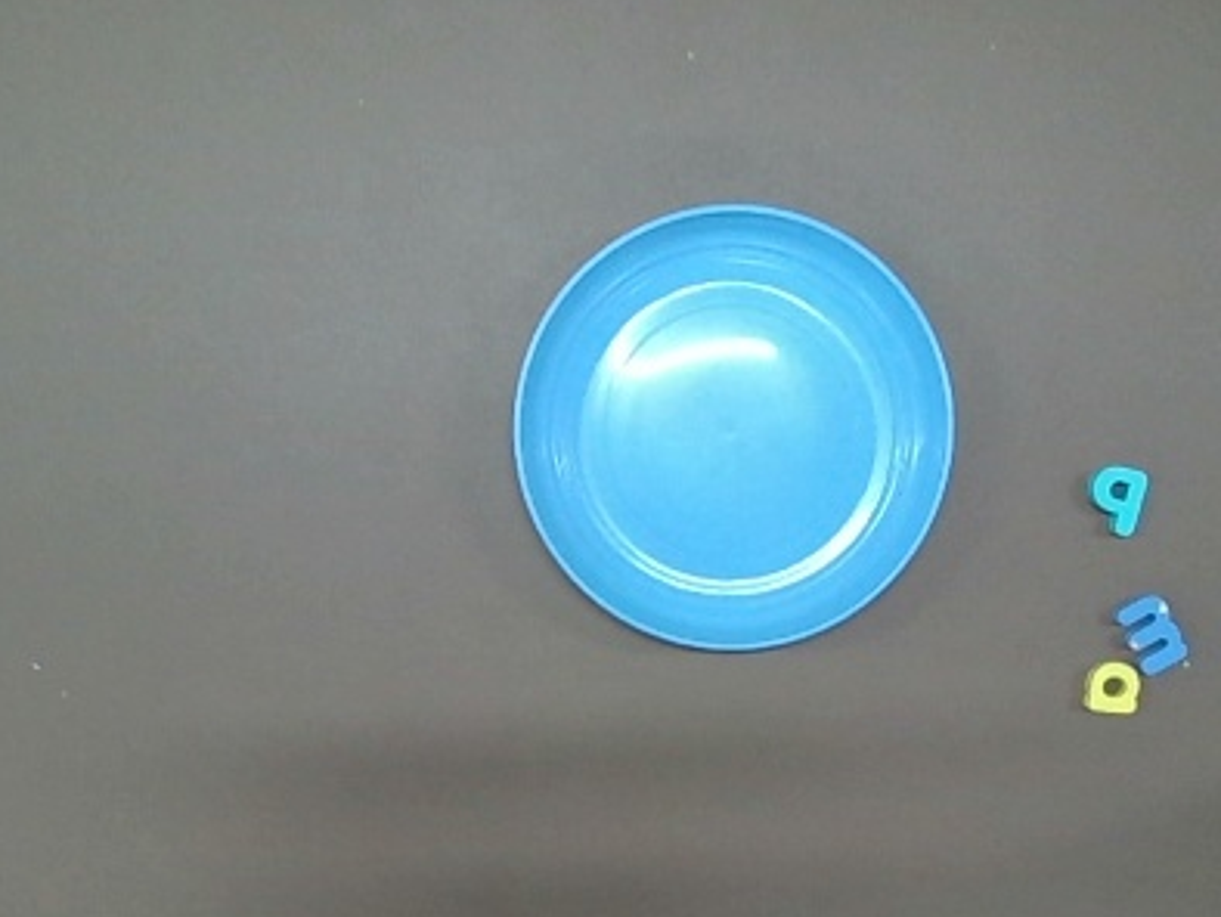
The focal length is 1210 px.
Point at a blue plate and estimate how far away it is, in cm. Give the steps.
Position in the image: (732, 401)
Edge pixels: (734, 206), (734, 649)
Span in the image = 649 − 206 = 443 px
Actual span ≈ 19.8 cm
Depth = focal length × actual span ÷ span in the image = 1210 × 19.8 ÷ 443 = 54.1 cm
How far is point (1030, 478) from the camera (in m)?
0.57
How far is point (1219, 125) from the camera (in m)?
0.55
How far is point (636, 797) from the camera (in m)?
0.58
